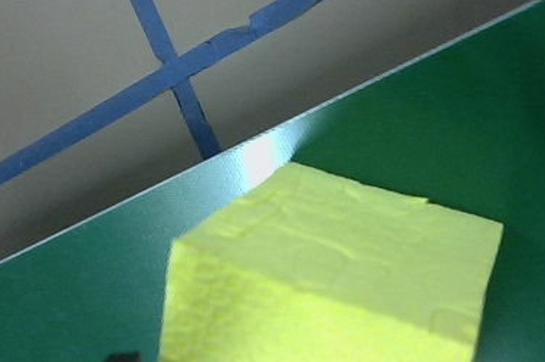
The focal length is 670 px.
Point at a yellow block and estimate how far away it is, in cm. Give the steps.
Position in the image: (324, 298)
Edge pixels: (166, 308), (473, 345)
Apparent size = √((473 - 166)² + (345 - 308)²) = 309 px
Physical size ≈ 6.2 cm
Distance from the camera = focal length · physical size / apparent size = 670 · 6.2 / 309 = 13.4 cm
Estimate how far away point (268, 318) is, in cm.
13.0
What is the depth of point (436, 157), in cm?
17.4
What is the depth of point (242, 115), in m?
0.271
